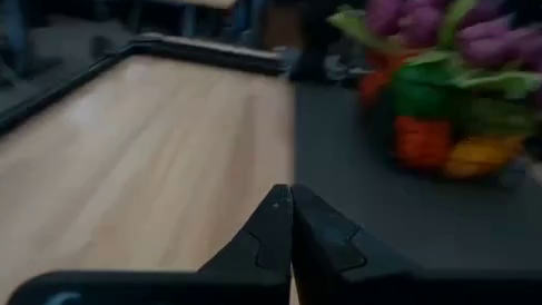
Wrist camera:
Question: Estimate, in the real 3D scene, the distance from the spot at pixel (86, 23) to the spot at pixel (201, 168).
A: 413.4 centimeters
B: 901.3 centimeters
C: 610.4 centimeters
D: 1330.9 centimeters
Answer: A

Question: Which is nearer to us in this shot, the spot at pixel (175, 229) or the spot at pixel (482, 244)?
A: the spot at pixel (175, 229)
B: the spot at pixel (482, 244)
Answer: A

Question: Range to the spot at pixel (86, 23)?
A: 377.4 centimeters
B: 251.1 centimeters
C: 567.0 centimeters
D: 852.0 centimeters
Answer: A

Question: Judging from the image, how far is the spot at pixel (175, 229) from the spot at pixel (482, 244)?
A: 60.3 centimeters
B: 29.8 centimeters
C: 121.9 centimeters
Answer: B

